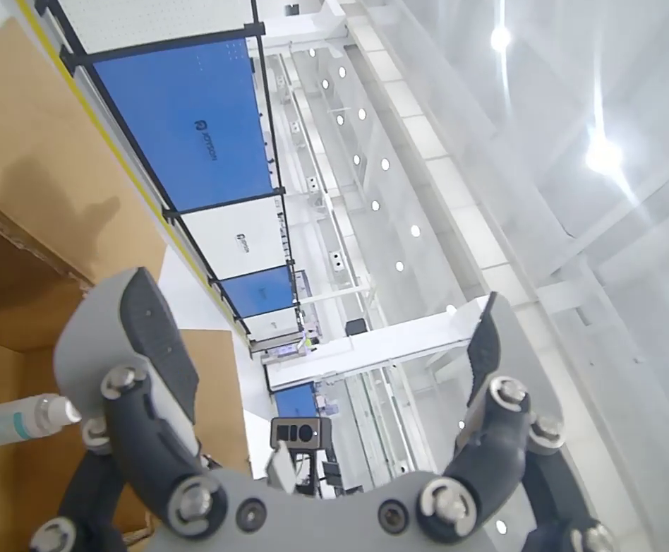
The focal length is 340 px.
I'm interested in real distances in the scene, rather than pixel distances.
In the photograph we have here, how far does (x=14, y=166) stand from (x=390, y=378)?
7.60m

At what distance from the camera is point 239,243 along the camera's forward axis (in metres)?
3.74

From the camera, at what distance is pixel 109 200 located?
0.33 metres

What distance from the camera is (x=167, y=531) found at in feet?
0.18

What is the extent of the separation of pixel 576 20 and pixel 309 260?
5.45 metres

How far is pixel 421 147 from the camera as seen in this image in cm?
570.9

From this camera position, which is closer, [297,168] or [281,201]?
[281,201]

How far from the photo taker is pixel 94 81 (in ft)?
6.46

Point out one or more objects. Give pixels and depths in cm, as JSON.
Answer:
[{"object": "bottle", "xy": [8, 421], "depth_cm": 28.0}]

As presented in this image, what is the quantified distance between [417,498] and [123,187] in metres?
0.40

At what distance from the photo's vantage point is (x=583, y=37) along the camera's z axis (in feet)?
10.48

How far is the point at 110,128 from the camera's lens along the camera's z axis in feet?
7.30

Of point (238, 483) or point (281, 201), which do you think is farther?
point (281, 201)

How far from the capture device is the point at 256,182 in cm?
301.2

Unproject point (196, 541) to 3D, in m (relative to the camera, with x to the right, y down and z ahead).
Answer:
(-0.024, 0.045, 0.054)

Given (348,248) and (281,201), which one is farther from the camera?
(348,248)

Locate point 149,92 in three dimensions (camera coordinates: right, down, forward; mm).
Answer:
(-1208, -1202, 2107)

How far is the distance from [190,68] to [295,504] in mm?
2569
